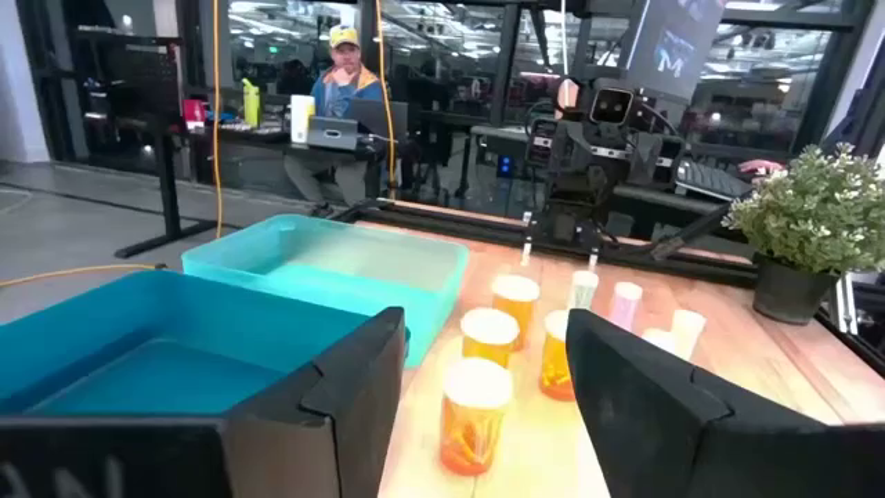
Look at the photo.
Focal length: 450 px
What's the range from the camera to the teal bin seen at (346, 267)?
59 cm.

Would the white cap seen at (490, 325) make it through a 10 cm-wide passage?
Yes.

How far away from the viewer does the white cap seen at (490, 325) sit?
39 cm.

